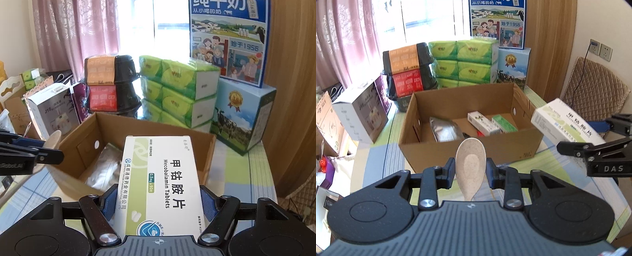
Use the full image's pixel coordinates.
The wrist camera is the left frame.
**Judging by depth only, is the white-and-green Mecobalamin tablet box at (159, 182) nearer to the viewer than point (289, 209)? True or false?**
true

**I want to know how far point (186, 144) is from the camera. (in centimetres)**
15.9 centimetres

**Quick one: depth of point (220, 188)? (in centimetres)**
39.4 centimetres

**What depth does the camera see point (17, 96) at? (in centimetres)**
103.5 centimetres

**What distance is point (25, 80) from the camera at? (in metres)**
1.114 metres

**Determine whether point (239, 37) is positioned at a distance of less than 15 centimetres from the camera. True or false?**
false

